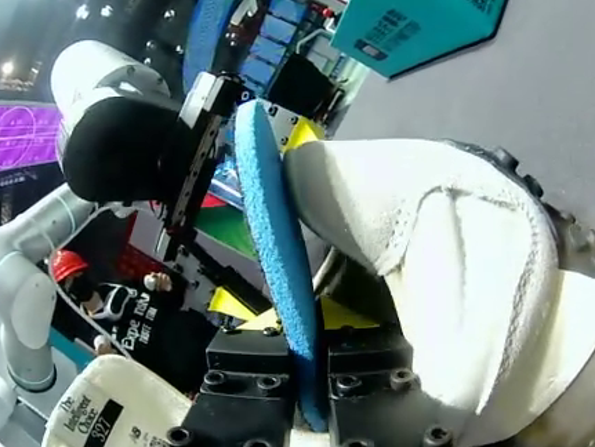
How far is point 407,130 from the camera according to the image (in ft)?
1.07

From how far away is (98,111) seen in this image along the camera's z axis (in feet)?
0.40

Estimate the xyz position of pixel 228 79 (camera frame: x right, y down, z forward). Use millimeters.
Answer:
(-41, -82, 151)

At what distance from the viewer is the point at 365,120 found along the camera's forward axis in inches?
22.77

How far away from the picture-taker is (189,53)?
587.5 centimetres

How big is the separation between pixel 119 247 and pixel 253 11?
627.1cm

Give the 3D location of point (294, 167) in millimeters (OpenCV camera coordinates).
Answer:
(-1, -17, 87)

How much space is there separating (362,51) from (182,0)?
722.5cm

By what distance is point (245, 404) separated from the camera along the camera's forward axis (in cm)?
5.7

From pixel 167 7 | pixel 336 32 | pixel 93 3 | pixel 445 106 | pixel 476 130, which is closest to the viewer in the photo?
pixel 476 130

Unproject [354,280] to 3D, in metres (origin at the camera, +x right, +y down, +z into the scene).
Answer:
(0.023, 0.024, 0.117)

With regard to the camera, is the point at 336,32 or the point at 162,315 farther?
the point at 162,315

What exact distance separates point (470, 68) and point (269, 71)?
7.37 m

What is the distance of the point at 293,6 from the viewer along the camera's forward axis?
227.91 inches

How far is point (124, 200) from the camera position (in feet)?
0.54

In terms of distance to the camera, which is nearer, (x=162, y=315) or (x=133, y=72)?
(x=133, y=72)

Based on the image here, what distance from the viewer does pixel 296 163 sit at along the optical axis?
8.8 cm

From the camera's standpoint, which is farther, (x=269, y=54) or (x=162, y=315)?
(x=269, y=54)

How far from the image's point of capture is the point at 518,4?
15.4cm

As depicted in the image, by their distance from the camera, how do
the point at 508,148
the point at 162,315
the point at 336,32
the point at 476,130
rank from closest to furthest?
the point at 508,148 < the point at 476,130 < the point at 336,32 < the point at 162,315

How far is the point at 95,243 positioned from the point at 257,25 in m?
6.30

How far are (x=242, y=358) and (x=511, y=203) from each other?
7.9 cm

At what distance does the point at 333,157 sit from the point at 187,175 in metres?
0.12
